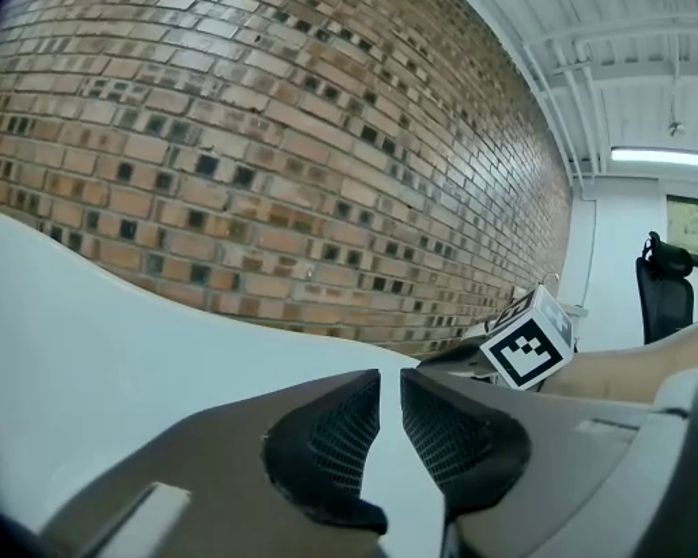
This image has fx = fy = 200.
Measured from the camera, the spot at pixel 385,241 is 620 millimetres away.
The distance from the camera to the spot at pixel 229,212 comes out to 433 millimetres.
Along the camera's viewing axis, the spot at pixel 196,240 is 420 millimetres out.
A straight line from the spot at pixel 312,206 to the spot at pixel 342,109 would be 286 millimetres long.
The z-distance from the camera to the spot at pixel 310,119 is 439 millimetres.
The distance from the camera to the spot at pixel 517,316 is 149 millimetres.
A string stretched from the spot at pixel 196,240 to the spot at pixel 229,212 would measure 97 millimetres.
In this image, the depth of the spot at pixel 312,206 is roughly 505 millimetres.
